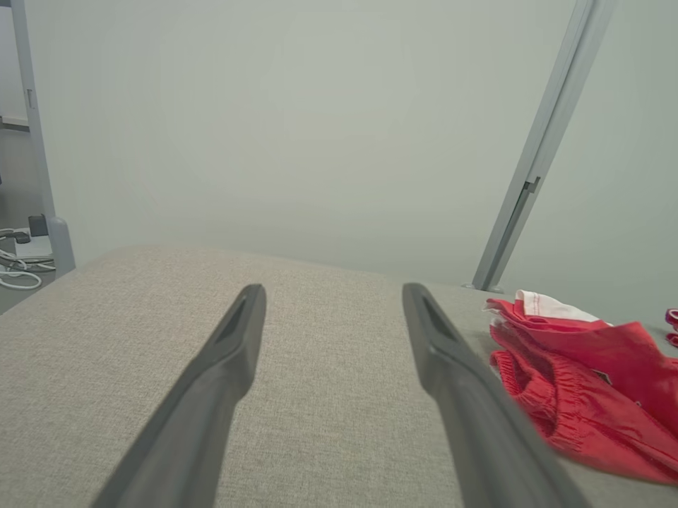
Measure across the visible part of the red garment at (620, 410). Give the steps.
Actual size ≈ 10.8 cm
Edges: (610, 471), (636, 322)
Size in the image = √((636 - 610)² + (471 - 322)²) = 151 px
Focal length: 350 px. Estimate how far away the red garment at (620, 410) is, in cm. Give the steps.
Distance = focal length · actual size / size in the image = 350 · 10.8 / 151 = 25.0 cm
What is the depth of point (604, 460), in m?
0.235
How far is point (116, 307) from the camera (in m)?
0.329
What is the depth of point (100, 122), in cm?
66.8
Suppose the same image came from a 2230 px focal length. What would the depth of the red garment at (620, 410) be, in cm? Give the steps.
Distance = focal length · actual size / size in the image = 2230 · 10.8 / 151 = 159.5 cm
